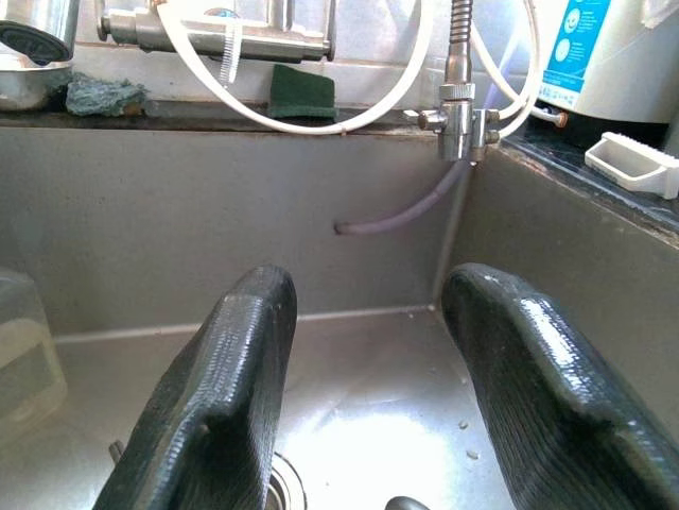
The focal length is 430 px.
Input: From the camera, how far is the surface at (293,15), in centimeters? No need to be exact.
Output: Estimated at 35 cm.
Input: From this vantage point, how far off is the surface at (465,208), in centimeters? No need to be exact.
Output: Roughly 44 cm.
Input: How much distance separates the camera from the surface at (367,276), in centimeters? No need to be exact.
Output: Somewhere near 47 cm.
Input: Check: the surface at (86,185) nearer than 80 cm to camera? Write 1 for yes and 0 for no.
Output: 1
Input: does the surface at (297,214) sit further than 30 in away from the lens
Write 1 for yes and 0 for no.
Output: 0
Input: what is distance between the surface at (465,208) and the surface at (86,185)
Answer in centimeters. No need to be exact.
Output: Roughly 36 cm in a straight line.
